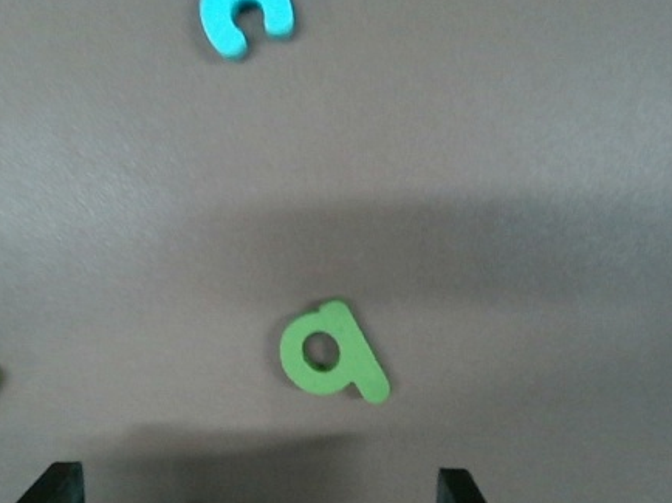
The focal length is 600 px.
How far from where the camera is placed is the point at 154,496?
17.5 centimetres

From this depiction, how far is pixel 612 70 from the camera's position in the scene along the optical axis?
18.2 centimetres

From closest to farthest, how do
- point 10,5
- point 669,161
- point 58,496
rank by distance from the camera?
point 58,496, point 10,5, point 669,161

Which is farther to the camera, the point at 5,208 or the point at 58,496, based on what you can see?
the point at 5,208

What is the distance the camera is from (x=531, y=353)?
184 millimetres

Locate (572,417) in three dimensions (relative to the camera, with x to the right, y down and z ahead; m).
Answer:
(0.072, 0.051, 0.186)

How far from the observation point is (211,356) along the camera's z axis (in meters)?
0.174

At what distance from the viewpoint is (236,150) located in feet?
0.564

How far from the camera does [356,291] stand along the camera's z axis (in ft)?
0.583

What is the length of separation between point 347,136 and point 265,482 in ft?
0.347

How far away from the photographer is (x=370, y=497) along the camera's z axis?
0.181m

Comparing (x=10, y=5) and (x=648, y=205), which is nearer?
(x=10, y=5)

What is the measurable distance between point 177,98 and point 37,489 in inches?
4.23

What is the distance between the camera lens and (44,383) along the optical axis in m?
0.170

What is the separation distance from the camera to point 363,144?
0.576 ft

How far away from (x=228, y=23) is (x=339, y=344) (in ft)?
0.305

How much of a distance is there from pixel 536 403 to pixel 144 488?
12.1cm

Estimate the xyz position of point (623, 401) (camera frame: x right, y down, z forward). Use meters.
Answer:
(0.088, 0.046, 0.188)

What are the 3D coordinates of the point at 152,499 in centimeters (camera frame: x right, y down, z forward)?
(-5.5, 7.5, 17.5)

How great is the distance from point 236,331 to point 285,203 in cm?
4.0

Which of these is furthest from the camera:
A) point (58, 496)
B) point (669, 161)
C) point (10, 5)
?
point (669, 161)

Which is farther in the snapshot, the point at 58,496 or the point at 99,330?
the point at 99,330

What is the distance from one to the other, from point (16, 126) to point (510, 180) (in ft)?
0.470
